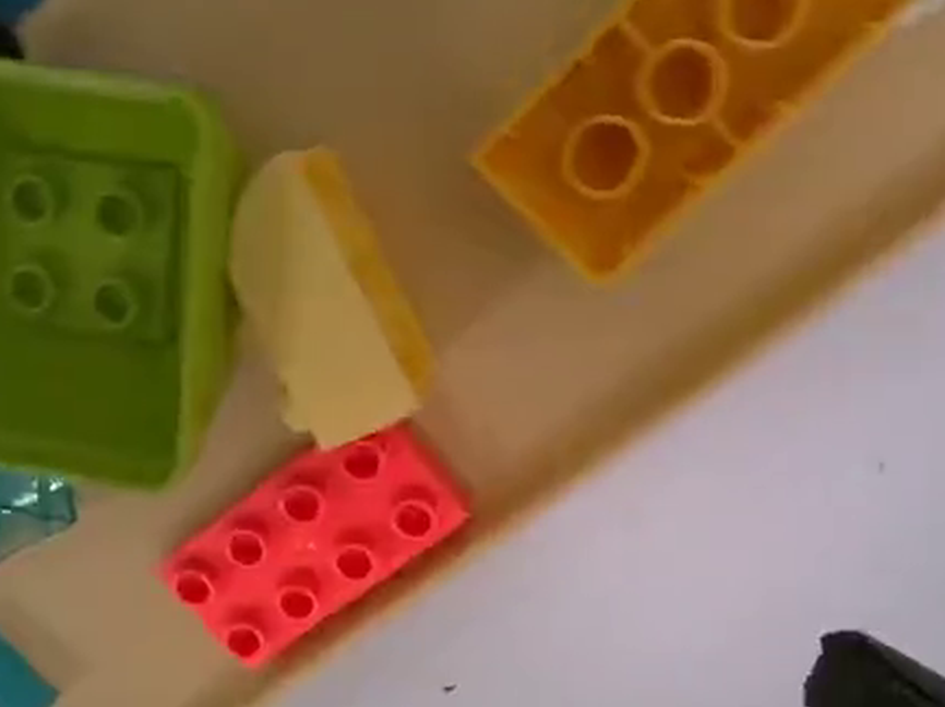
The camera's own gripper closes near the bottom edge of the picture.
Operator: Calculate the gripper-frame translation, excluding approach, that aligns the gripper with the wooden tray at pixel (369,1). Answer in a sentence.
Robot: The planar move that aligns the end effector with the wooden tray at pixel (369,1) is 0.2 inches to the left and 2.6 inches up.
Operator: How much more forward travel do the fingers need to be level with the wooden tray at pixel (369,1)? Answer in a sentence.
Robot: To be level with the wooden tray at pixel (369,1), the gripper must still advance 4.0 inches.
